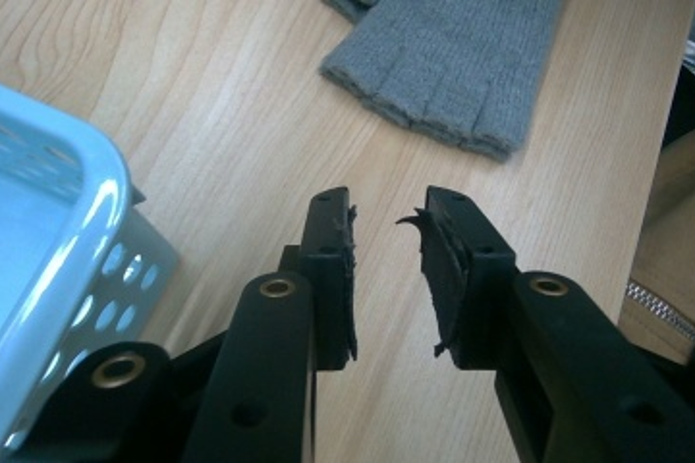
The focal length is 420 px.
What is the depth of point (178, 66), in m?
0.19
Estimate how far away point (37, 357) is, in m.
0.08
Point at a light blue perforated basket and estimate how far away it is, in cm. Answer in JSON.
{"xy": [62, 259], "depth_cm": 8.1}
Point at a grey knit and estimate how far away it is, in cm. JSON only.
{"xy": [439, 60], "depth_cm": 20.5}
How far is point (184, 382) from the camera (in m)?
0.07
